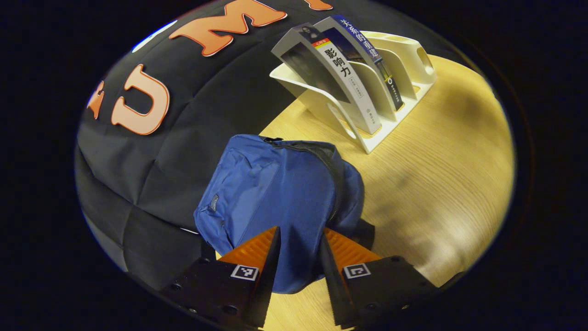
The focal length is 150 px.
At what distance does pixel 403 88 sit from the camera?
0.196m

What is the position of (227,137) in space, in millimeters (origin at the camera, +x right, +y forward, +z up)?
(-280, 571, 147)

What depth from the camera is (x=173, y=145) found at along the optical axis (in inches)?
18.22

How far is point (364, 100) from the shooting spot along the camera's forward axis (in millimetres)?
194

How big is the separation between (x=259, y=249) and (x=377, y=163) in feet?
0.712

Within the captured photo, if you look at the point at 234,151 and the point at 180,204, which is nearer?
the point at 234,151

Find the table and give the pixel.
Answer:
[436, 184]

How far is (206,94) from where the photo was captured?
401mm

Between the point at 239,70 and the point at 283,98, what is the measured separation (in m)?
0.234

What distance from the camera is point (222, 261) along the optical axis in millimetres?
68

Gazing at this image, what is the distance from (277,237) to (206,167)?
63.6 centimetres

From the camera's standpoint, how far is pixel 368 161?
8.91 inches

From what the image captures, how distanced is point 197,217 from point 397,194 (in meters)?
0.463

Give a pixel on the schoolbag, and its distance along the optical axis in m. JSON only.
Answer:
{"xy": [275, 193], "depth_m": 0.259}

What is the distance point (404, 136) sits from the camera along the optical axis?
0.195 m

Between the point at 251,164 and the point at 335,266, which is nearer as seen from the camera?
the point at 335,266

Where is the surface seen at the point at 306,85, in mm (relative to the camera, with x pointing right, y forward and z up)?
(20, 180, 134)

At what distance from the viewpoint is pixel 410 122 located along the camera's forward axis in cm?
19.2

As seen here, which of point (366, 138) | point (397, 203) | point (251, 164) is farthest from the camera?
point (251, 164)
